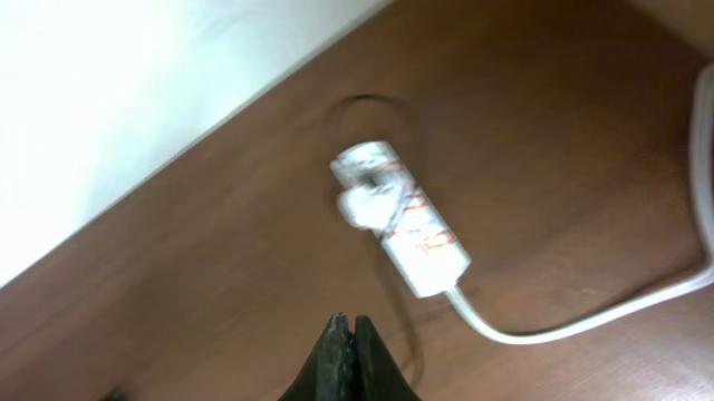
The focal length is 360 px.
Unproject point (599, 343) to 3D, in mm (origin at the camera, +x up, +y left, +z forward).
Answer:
(-148, -251, 367)

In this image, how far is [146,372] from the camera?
490 mm

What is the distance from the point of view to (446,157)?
462 millimetres

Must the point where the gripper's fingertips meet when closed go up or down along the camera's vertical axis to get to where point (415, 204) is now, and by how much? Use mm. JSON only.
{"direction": "up", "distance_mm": 29}

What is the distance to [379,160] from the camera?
46.1 cm

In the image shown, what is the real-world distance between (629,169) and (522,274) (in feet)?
0.55

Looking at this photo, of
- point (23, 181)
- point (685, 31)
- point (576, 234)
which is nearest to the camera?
point (576, 234)

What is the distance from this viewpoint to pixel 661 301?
14.27 inches

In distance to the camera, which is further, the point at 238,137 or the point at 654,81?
the point at 238,137

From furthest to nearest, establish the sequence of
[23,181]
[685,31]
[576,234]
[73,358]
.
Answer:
1. [73,358]
2. [23,181]
3. [685,31]
4. [576,234]

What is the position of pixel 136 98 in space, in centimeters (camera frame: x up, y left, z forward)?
(13.3, 28.6, 47.4)

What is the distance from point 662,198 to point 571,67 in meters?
0.19

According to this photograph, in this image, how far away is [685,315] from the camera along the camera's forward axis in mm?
355

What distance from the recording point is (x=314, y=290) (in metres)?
0.46

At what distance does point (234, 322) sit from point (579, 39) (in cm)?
57.9

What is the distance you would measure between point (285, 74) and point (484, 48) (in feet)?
0.97

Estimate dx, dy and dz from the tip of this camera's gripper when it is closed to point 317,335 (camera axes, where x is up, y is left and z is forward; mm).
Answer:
(-133, 44, 348)

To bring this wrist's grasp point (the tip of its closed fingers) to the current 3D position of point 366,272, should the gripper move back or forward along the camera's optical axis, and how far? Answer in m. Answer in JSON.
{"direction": "forward", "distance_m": 0.353}

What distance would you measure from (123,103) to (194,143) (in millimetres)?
124

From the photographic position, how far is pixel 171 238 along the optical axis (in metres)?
0.54

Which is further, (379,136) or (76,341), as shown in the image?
(76,341)

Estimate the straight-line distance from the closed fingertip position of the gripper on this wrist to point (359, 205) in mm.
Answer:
321

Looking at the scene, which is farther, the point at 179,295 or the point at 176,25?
the point at 179,295

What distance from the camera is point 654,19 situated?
0.44m

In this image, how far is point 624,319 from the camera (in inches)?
14.45

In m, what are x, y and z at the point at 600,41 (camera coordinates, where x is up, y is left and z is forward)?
(0.199, -0.311, 0.452)

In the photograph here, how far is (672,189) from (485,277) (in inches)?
8.62
